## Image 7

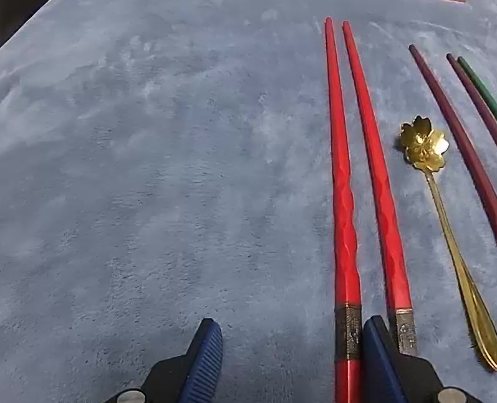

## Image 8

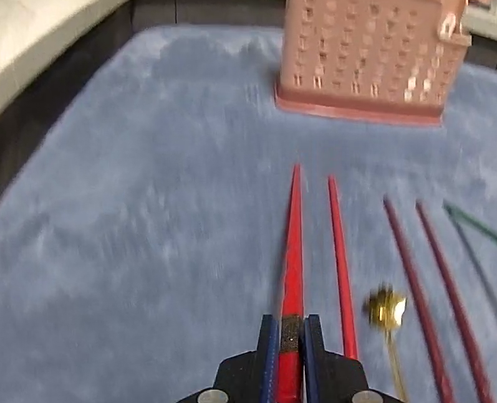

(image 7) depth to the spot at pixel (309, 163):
16.6 cm
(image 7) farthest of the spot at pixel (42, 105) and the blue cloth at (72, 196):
the spot at pixel (42, 105)
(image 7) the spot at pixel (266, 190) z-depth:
15.7 cm
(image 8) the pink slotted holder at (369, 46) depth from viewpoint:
32.0 cm
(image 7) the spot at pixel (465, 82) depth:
20.9 cm
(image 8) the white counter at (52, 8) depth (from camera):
49.1 cm
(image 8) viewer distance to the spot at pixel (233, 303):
22.7 cm
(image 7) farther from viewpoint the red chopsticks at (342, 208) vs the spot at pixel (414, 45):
the spot at pixel (414, 45)
